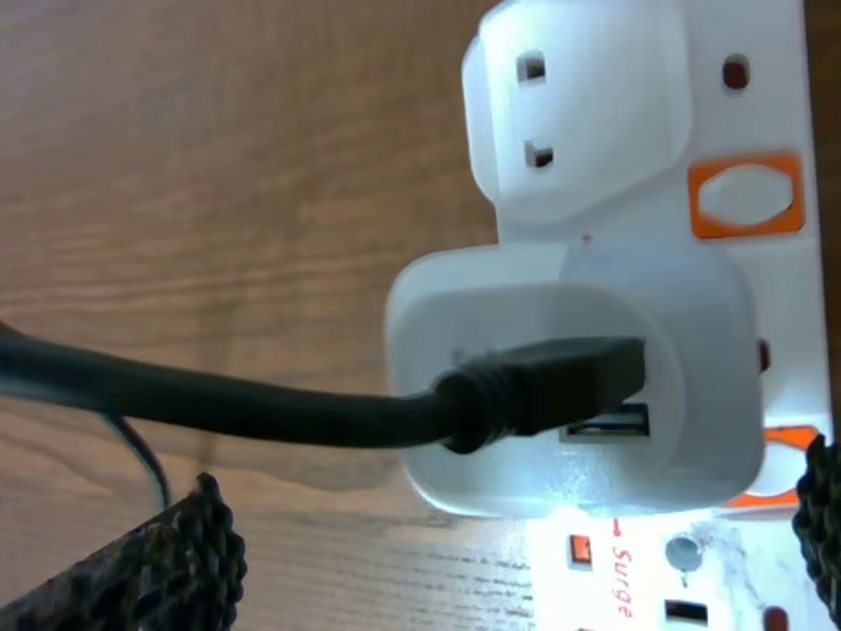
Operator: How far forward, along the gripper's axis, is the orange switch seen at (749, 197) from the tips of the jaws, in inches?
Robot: 1.4 in
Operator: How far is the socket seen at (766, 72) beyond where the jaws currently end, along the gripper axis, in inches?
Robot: 1.7 in
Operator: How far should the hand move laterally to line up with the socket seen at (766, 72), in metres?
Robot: Right: 0.050 m
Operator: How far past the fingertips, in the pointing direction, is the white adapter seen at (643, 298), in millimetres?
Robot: 7 mm
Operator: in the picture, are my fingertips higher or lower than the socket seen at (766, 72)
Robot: Lower
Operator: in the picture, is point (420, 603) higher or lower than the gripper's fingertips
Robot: Lower
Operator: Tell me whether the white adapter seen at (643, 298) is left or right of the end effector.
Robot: Right
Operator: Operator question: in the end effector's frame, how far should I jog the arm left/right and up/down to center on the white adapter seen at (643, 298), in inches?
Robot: Right: 0.9 in / up: 1.5 in
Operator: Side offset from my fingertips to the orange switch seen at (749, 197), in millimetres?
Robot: Right: 48 mm
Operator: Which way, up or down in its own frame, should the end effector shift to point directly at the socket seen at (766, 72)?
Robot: Up
